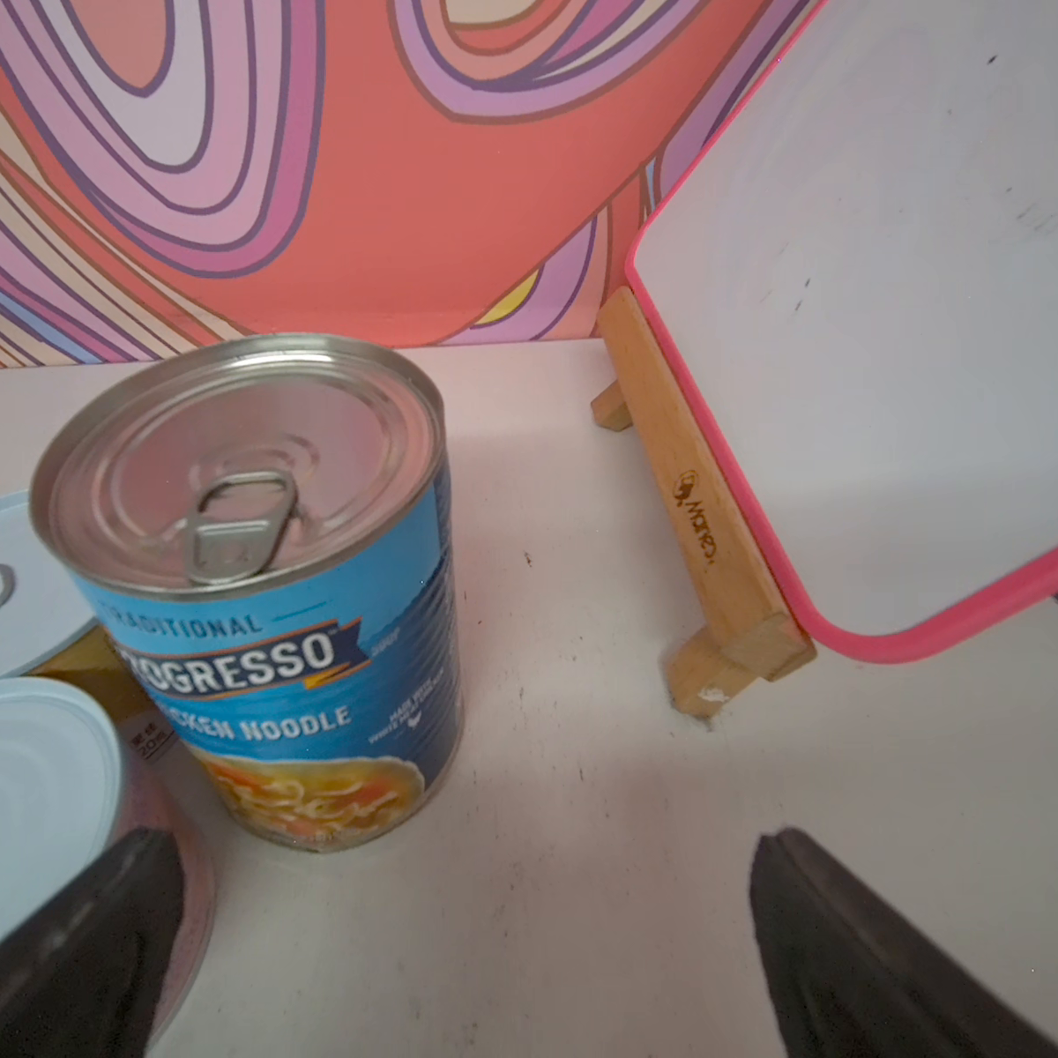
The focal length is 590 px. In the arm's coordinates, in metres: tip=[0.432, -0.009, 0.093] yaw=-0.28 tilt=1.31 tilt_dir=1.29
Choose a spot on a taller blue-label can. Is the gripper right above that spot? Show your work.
Taller blue-label can: at (242, 494)
Going straight down, the gripper lands at: (480, 1005)
Error right in the image ≈ -0.049 m
Error up in the image ≈ 0.060 m
Image right, in the arm's axes = (cos(yaw), sin(yaw)) = (cos(-0.28), sin(-0.28)) = (0.961, -0.276)
Image up, in the arm's axes = (-sin(yaw), cos(yaw)) = (0.276, 0.961)
Move = error right × image right + error up × image up = -0.049 × (0.961, -0.276) + 0.060 × (0.276, 0.961) = (-0.031, 0.071) m
New position = tip + move = (0.432, -0.009) + (-0.031, 0.071) = (0.401, 0.062) m
Length of the move = √((-0.031)² + 0.071²) = 0.077 m
Lined up (within 0.02 m)? 0.077 ≥ 0.02, so no
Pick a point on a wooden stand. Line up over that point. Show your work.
Wooden stand: at (748, 644)
Going straight down, the gripper lands at: (480, 1005)
Error right in the image ≈ 0.073 m
Error up in the image ≈ 0.065 m
Image right, in the arm's axes = (cos(yaw), sin(yaw)) = (cos(-0.28), sin(-0.28)) = (0.961, -0.276)
Image up, in the arm's axes = (-sin(yaw), cos(yaw)) = (0.276, 0.961)
Move = error right × image right + error up × image up = 0.073 × (0.961, -0.276) + 0.065 × (0.276, 0.961) = (0.088, 0.042) m
New position = tip + move = (0.432, -0.009) + (0.088, 0.042) = (0.520, 0.033) m
Length of the move = √(0.088² + 0.042²) = 0.098 m
Already lined up (within 0.02 m)? 0.098 ≥ 0.02, so no
